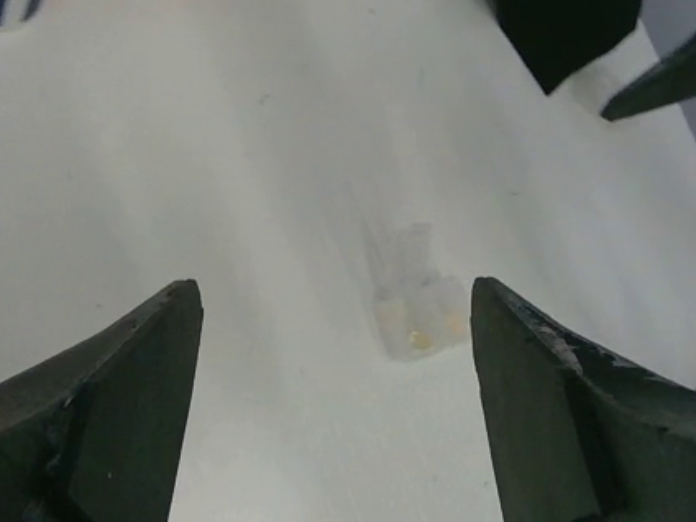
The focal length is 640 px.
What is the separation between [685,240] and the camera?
0.60m

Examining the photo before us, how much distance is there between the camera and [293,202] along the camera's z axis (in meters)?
0.37

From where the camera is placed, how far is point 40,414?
0.250ft

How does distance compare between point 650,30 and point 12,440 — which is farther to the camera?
point 650,30

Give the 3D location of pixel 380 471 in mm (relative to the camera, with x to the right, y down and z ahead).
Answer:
(17, 114, 358)

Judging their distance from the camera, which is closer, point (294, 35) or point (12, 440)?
point (12, 440)

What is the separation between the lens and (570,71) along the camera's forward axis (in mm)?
549

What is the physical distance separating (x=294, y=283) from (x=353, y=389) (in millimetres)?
67

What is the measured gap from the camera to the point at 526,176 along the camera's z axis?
492 millimetres

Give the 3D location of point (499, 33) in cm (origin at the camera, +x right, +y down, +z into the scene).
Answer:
(12.7, -19.0, 52.1)

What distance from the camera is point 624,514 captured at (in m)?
0.07

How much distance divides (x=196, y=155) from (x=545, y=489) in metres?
0.28

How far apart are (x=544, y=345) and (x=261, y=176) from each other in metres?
0.28

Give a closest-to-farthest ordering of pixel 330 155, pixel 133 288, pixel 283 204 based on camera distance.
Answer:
pixel 133 288, pixel 283 204, pixel 330 155

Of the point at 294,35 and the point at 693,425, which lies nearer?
the point at 693,425

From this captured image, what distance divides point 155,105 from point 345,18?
0.528 ft

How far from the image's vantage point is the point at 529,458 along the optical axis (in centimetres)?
10.6

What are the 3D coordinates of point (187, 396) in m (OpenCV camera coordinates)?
(-0.034, 0.029, 0.138)

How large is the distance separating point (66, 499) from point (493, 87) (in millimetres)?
474

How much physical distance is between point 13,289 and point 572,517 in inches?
10.14

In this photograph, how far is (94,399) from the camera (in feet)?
0.28

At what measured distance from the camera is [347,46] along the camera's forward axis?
421 millimetres

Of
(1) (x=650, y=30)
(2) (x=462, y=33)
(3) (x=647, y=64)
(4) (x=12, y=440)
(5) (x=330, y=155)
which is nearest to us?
(4) (x=12, y=440)
